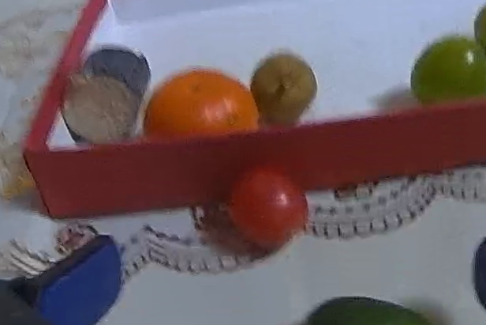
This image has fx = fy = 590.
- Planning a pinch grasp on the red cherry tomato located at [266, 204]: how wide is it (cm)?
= 2.6
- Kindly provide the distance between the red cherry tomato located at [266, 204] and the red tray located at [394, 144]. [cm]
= 5.1
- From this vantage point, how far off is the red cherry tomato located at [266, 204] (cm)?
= 18.7
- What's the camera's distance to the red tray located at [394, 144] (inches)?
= 8.1
